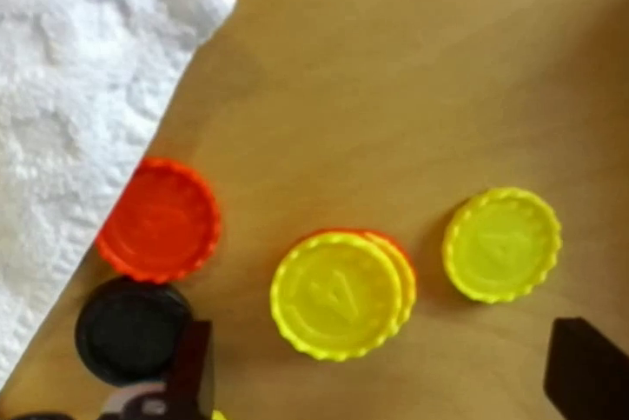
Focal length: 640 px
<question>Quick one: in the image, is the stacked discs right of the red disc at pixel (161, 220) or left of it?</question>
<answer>Right.</answer>
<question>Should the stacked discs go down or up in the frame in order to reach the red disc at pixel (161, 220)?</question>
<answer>Up.</answer>
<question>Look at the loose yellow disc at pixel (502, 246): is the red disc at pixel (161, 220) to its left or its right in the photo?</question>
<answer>Left.</answer>
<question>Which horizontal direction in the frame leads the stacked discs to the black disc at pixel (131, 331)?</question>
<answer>Left.</answer>
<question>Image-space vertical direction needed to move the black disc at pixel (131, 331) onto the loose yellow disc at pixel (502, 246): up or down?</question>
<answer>Up.</answer>
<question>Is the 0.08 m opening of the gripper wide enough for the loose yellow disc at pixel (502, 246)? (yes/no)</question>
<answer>Yes.</answer>
